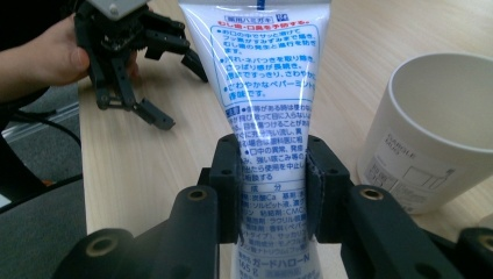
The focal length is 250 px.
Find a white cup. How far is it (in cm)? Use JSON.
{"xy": [427, 157], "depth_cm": 13.4}
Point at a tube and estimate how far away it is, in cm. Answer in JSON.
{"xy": [259, 37], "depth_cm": 9.1}
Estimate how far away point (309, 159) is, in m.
0.087
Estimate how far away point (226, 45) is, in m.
0.090
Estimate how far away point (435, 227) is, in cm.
18.8
